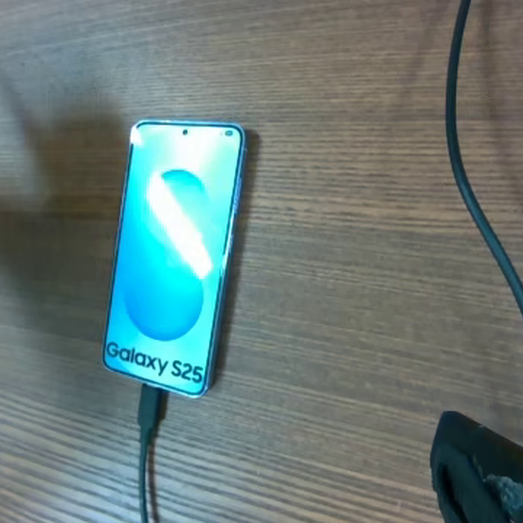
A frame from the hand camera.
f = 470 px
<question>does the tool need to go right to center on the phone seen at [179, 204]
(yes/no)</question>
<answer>no</answer>
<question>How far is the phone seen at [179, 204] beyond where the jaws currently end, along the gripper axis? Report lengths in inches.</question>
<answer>7.0 inches</answer>
